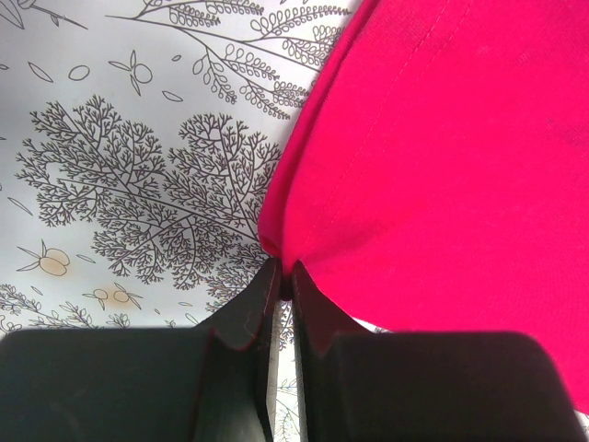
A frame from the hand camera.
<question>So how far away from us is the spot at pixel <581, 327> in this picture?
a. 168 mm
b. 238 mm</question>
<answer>a. 168 mm</answer>
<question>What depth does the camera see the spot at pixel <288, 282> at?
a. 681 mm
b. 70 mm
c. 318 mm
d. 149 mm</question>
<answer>d. 149 mm</answer>
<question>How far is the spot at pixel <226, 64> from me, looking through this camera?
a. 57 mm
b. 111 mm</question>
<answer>b. 111 mm</answer>
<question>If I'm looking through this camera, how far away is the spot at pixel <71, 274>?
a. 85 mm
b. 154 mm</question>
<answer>b. 154 mm</answer>
